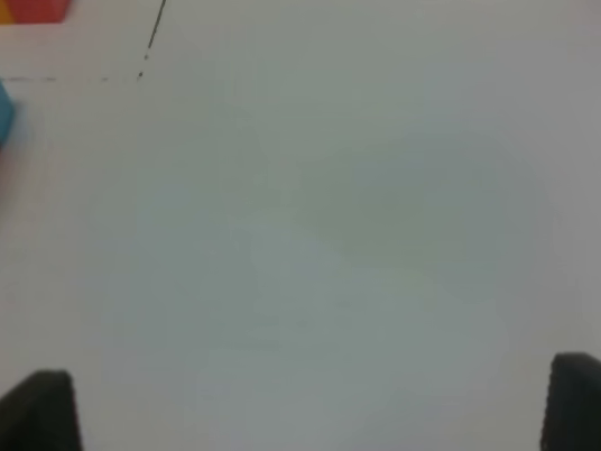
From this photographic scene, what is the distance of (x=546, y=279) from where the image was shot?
15.42 inches

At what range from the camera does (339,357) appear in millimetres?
367

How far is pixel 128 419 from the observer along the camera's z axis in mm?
349

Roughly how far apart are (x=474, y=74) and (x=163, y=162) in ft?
0.77

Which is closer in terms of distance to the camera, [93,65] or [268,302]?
[268,302]

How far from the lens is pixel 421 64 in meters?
0.51

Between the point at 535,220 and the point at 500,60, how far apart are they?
15.1cm

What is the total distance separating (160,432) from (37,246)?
153mm

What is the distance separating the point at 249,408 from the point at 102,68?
0.31 m

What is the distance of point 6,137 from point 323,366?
0.946 feet

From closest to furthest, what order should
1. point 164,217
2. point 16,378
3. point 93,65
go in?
1. point 16,378
2. point 164,217
3. point 93,65

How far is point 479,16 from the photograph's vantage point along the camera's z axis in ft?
1.79

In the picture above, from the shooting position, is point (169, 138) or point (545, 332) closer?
point (545, 332)

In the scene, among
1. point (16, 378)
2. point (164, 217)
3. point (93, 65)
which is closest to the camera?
point (16, 378)

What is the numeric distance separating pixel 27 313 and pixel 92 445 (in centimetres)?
9.5

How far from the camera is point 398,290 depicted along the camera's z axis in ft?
1.28

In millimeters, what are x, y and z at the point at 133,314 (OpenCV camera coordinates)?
(-96, 51, 388)

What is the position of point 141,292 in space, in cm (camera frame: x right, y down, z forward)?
(-9.4, 3.9, 39.7)

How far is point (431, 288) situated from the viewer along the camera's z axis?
39.1cm

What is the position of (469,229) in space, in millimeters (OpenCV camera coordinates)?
(102, 2, 415)

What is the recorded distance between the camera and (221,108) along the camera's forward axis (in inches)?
19.37

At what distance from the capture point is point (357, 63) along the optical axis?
516 millimetres

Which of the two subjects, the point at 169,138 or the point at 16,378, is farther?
the point at 169,138
